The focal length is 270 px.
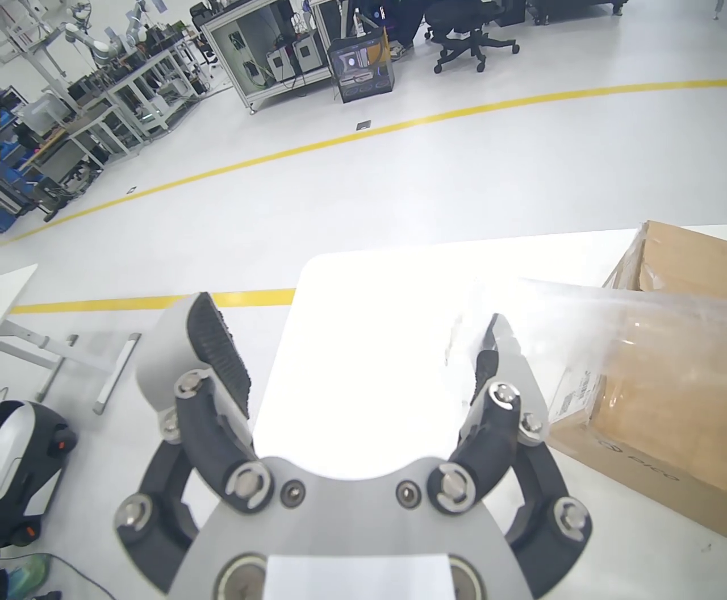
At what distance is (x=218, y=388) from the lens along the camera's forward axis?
0.082 metres

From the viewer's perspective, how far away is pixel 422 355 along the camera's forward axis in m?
0.447

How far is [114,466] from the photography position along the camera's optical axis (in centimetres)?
118.9

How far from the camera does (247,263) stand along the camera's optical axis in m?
1.667

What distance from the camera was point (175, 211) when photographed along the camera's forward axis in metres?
2.314

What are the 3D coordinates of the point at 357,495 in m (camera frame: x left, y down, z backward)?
(-0.001, 0.044, -0.061)

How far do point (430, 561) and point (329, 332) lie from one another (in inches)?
18.74

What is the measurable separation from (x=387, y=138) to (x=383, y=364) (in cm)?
197.6

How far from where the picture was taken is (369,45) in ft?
6.992

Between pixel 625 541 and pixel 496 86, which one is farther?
pixel 496 86

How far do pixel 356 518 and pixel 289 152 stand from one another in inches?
102.96

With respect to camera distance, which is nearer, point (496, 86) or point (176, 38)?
point (496, 86)

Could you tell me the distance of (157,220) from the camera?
2.336 m

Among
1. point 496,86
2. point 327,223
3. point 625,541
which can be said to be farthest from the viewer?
point 496,86

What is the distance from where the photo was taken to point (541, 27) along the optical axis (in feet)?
7.456

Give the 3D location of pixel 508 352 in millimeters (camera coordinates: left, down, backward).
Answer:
(-60, 19, -103)

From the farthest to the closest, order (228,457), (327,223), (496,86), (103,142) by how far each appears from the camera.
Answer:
(103,142) → (496,86) → (327,223) → (228,457)

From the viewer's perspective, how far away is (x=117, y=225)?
2558 mm

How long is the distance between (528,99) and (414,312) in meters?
2.140

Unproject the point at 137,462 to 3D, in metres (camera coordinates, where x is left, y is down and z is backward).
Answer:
(0.993, 0.728, -1.175)

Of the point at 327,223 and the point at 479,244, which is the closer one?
the point at 479,244

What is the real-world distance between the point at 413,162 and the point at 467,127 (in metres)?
0.459

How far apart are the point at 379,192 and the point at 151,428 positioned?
174.7 centimetres
